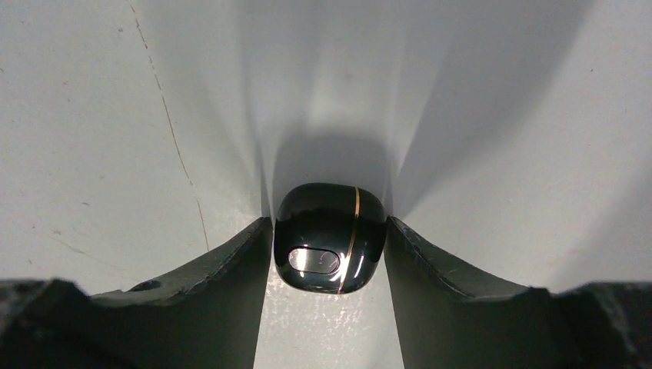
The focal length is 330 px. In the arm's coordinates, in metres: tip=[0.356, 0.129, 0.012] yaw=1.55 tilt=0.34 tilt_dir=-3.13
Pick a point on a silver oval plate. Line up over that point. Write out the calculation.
Silver oval plate: pixel (314, 260)
Where the gripper would land: (327, 223)
Offset right in the image ≈ -0.005 m
Offset up in the image ≈ 0.000 m
Image right, in the arm's axes = (cos(yaw), sin(yaw)) = (cos(1.55), sin(1.55)) = (0.021, 1.000)
Image up, in the arm's axes = (-sin(yaw), cos(yaw)) = (-1.000, 0.021)
Move = offset right × image right + offset up × image up = -0.005 × (0.021, 1.000) + 0.000 × (-1.000, 0.021) = (0.000, -0.005) m
New position = tip + move = (0.356, 0.129) + (0.000, -0.005) = (0.356, 0.124) m
Length of the move = √(0.000² + (-0.005)²) = 0.005 m
Lined up before the move (within 0.02 m)? 0.005 < 0.02, so yes
